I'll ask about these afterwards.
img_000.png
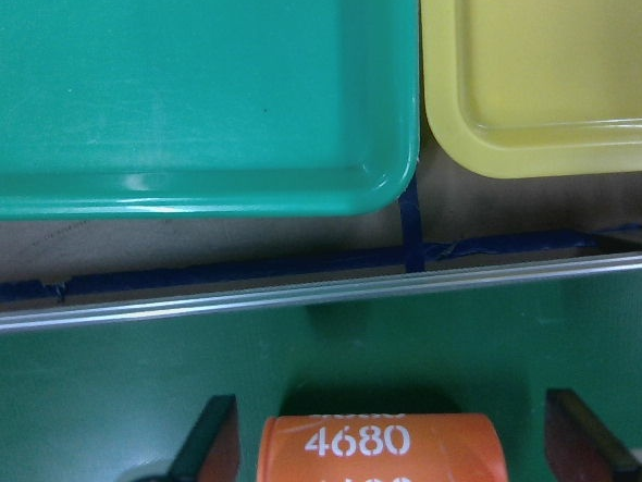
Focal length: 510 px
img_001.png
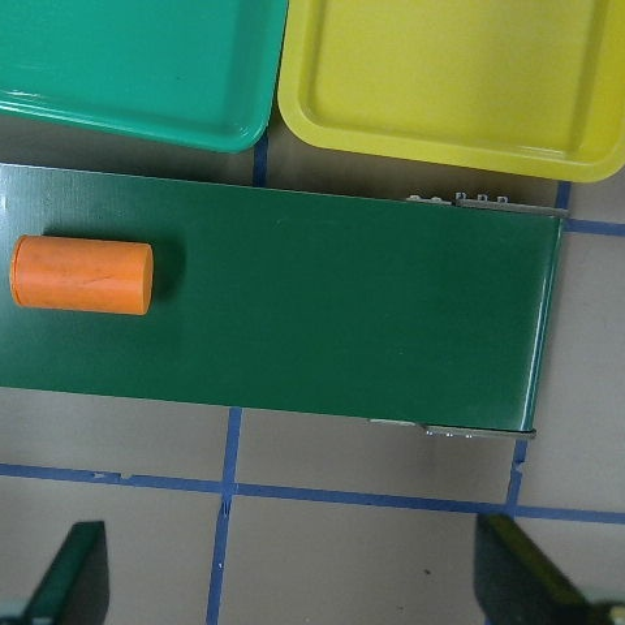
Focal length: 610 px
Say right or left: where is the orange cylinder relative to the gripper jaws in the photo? Left
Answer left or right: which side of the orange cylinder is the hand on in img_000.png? Left
